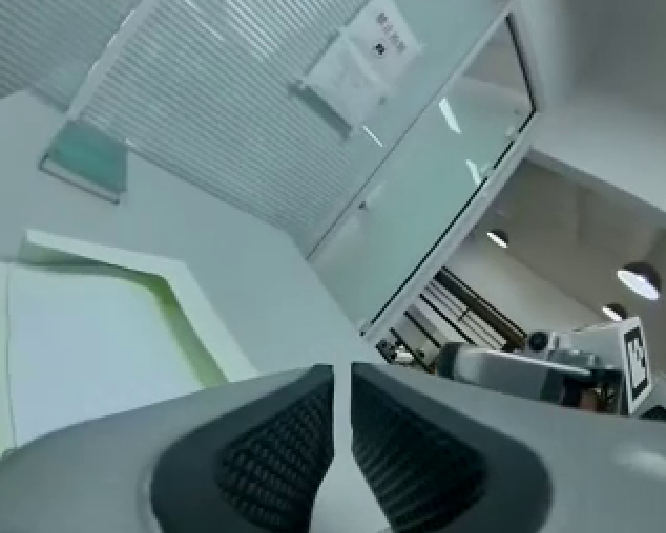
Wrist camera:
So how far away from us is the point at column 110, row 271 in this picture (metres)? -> 0.377 meters.
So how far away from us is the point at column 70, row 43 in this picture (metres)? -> 0.585 meters.
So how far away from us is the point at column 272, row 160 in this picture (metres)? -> 1.107 meters.
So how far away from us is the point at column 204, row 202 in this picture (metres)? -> 0.930 meters.
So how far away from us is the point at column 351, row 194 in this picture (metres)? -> 1.396 meters.
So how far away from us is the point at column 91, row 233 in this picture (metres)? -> 0.460 meters.
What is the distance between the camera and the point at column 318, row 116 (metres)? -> 1.088 meters.
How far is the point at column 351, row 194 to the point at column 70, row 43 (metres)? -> 1.173 meters.
